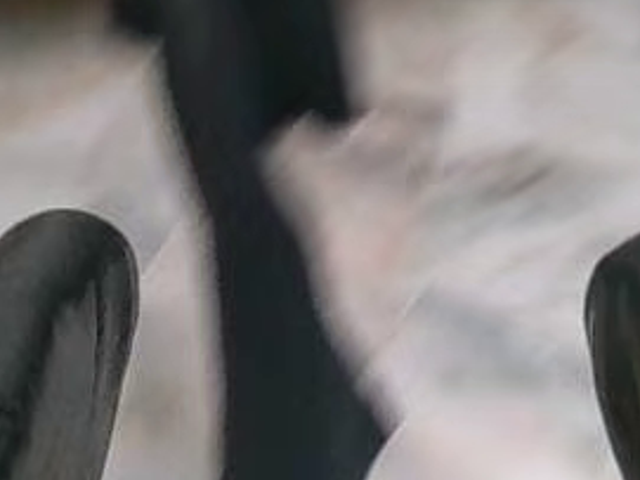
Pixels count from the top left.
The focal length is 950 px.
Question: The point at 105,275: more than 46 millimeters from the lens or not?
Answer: yes

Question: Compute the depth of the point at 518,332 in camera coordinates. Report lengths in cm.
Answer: 106.3 centimeters

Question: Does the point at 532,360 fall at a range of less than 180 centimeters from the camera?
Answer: yes

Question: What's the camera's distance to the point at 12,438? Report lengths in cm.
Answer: 6.3 centimeters

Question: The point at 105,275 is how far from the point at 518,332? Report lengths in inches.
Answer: 39.4 inches

